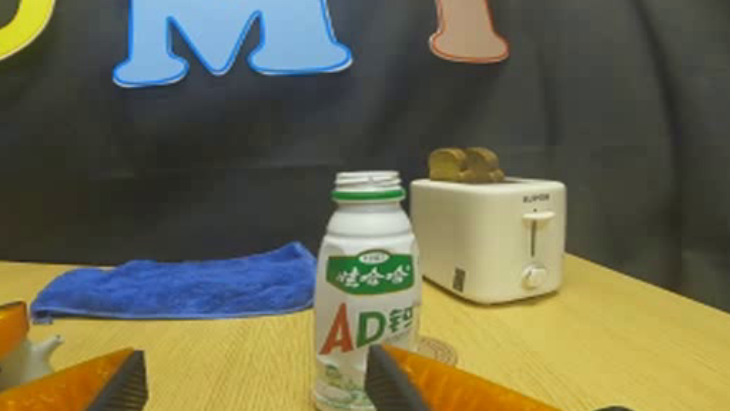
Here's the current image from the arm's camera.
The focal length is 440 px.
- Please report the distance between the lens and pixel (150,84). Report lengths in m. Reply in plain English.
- Pixel (150,84) appears at a camera distance of 0.558 metres.
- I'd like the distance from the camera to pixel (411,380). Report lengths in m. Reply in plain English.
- The z-distance from the camera to pixel (411,380) is 0.125 metres.
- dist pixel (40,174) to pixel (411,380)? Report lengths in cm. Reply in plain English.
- The distance from pixel (40,174) to pixel (411,380) is 67.6 centimetres.
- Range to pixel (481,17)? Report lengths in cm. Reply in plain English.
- The distance from the camera to pixel (481,17) is 64.8 centimetres.
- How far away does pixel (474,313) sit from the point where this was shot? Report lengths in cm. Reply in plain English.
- The range from the camera to pixel (474,313) is 44.9 centimetres.
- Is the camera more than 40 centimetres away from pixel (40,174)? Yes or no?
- yes
